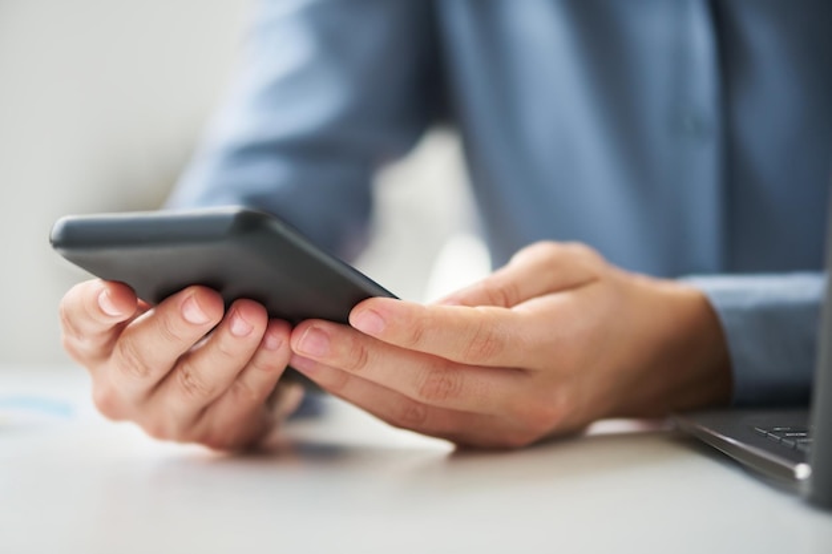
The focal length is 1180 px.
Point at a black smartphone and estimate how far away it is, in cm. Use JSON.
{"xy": [215, 259], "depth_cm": 40.9}
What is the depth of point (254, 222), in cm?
39.2
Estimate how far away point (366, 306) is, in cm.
43.4
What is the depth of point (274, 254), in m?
0.41
